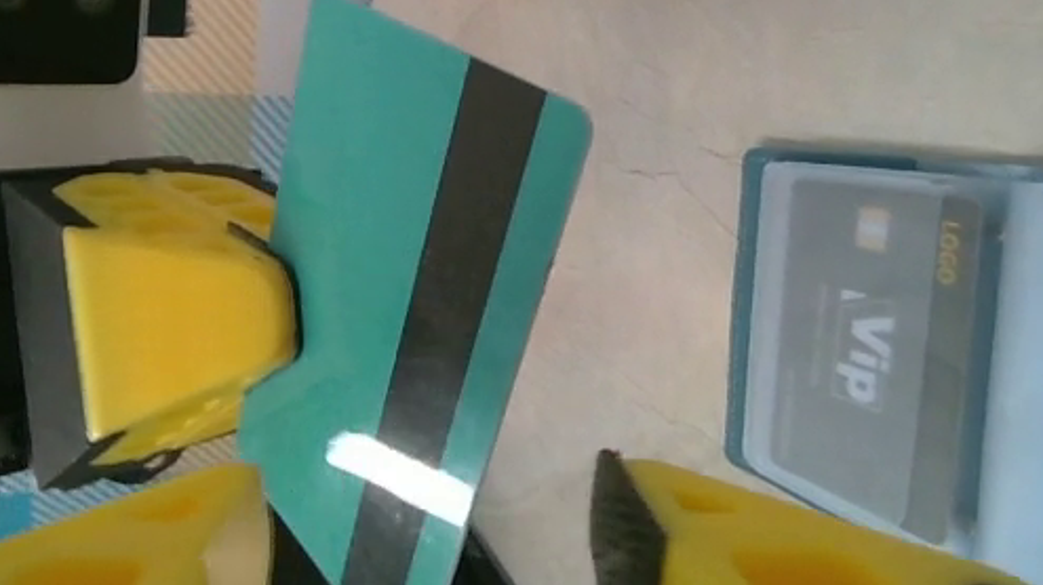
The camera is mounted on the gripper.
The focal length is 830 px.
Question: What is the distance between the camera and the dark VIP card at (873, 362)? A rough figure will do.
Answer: 214 mm.

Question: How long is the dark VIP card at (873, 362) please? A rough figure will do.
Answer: 86 mm.

